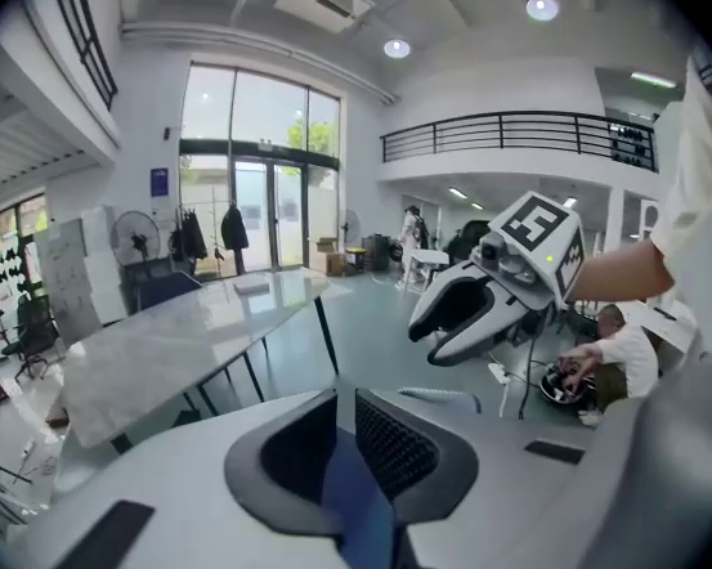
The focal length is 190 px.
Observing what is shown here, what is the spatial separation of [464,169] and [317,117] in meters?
3.599

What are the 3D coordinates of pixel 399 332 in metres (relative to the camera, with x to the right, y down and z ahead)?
(0.477, 0.521, 2.050)

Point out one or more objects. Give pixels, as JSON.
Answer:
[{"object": "chair", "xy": [363, 514]}]

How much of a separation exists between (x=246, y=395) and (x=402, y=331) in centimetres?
161.8

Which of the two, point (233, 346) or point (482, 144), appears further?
point (482, 144)

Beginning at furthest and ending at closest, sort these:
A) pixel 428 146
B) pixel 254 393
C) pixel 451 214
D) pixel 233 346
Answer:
pixel 451 214
pixel 428 146
pixel 254 393
pixel 233 346

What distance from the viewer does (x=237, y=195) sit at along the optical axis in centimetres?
325.4

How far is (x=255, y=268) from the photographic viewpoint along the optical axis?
3.873 metres

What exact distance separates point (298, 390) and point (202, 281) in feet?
10.791

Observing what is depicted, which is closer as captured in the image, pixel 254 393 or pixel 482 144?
pixel 254 393

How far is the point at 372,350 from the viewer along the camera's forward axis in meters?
1.724

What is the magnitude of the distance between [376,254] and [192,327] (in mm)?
4612

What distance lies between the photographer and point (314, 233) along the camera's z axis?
4.675 m

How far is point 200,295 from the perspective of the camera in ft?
2.729

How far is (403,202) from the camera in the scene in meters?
6.374

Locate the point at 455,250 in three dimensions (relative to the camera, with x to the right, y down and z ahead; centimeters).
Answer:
(73.7, -25.8, 136.8)

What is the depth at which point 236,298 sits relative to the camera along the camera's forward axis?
81.3cm

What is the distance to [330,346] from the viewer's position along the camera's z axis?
1.283 m
